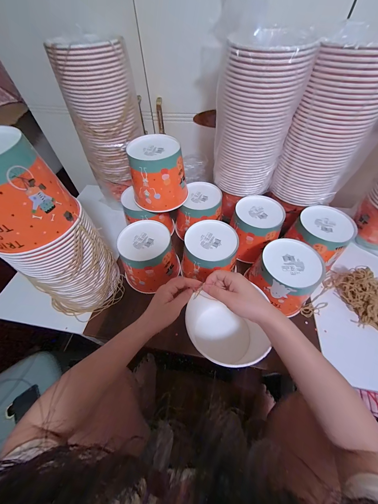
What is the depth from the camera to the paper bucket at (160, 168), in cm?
50.4
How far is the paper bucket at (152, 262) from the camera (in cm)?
50.6
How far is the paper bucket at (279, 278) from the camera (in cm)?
45.8
